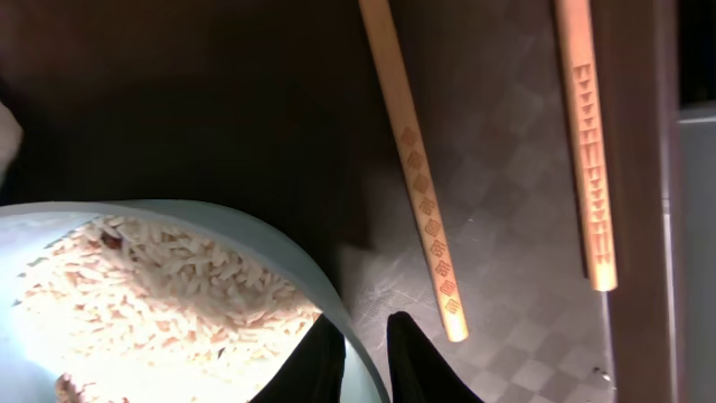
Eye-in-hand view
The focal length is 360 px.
Operator: Is the light blue bowl at (264, 239) right of the gripper or left of it?
Robot: Left, I think.
Operator: need the TCP aimed at the light blue bowl at (264, 239), camera frame up or down?
Robot: Move the hand up.
Operator: How much reach is still needed along the approach axis to get level with the light blue bowl at (264, 239)?
Robot: 0.016 m forward.
